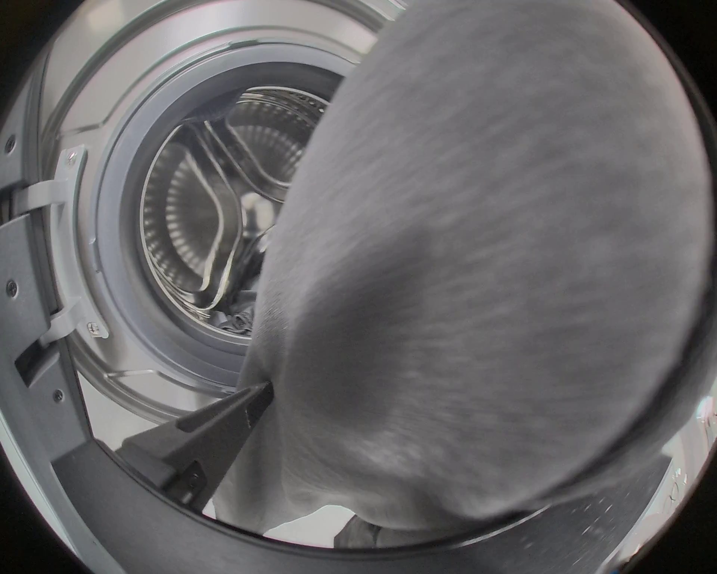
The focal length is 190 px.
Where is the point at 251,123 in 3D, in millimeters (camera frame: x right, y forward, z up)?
(-205, 278, 318)

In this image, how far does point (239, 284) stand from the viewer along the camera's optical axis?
380 mm

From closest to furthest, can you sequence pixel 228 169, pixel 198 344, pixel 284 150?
pixel 198 344, pixel 228 169, pixel 284 150

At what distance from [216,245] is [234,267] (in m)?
0.06

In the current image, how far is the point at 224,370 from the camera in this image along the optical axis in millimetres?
154

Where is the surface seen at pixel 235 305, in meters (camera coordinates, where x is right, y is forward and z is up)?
(-0.245, 0.350, -0.037)

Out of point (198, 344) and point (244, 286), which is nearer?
point (198, 344)

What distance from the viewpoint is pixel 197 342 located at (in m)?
0.16

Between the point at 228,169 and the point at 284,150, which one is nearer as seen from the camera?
the point at 228,169

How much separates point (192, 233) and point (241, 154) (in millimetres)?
176

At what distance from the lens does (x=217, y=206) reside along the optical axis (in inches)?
11.78

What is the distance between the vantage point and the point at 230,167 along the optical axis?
0.28 meters

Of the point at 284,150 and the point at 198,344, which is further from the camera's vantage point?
the point at 284,150

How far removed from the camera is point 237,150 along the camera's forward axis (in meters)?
0.28

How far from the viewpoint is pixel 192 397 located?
13.2 centimetres

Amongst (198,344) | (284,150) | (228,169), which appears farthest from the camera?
(284,150)

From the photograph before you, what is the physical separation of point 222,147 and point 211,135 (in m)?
0.04

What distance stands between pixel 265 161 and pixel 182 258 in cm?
24.7

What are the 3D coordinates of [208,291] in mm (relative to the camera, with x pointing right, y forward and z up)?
(-314, 349, -10)

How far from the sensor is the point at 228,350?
19.0cm

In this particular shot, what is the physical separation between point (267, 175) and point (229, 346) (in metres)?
0.32

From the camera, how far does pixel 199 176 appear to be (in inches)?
10.26

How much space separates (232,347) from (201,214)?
0.876ft
